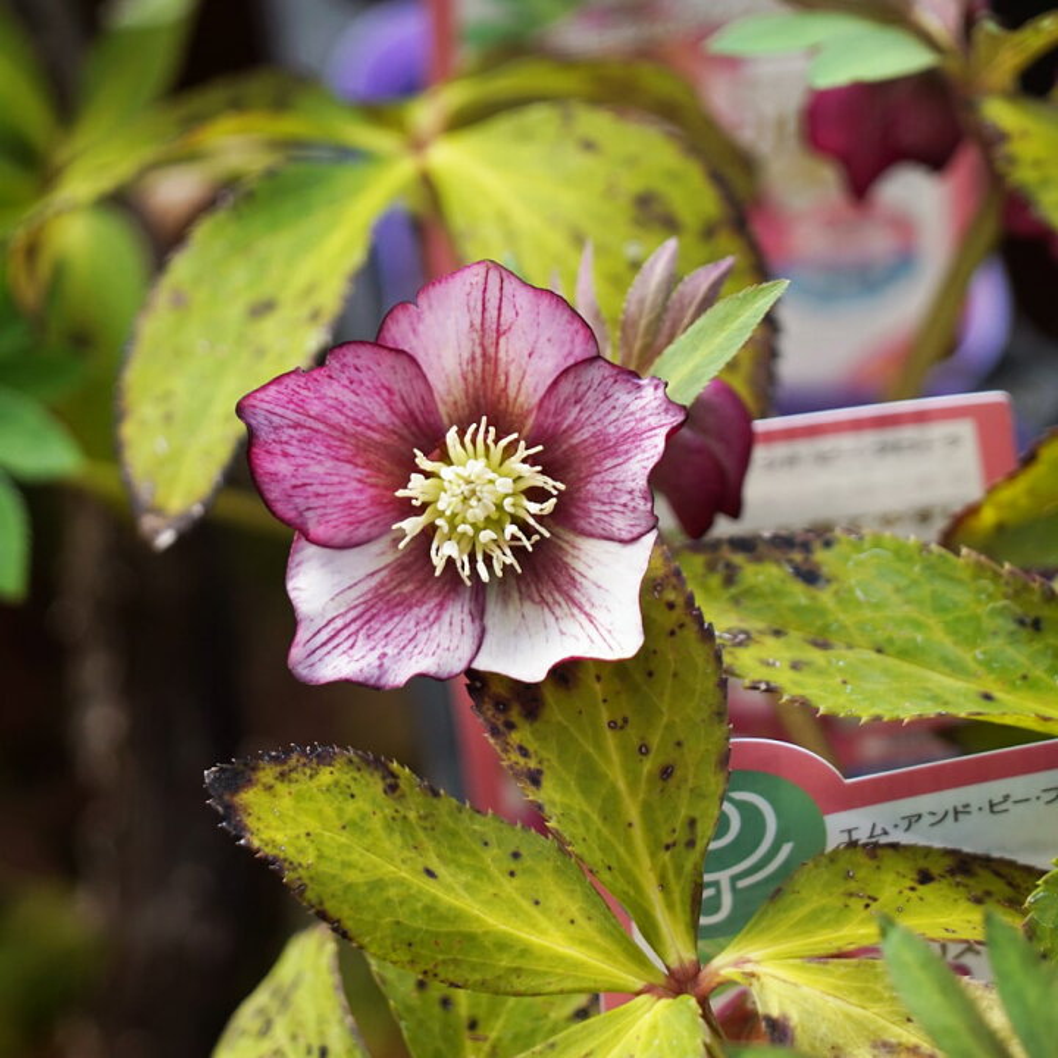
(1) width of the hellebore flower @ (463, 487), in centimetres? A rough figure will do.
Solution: Probably around 6 cm.
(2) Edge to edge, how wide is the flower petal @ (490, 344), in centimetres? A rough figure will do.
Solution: 3 cm
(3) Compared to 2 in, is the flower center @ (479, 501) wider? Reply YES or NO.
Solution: NO
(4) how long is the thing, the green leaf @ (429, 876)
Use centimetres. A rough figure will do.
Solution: It comes to about 7 cm.
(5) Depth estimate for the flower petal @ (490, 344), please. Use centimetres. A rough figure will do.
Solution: About 30 cm from the camera.
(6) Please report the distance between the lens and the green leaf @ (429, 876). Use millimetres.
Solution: I'd estimate 293 mm.
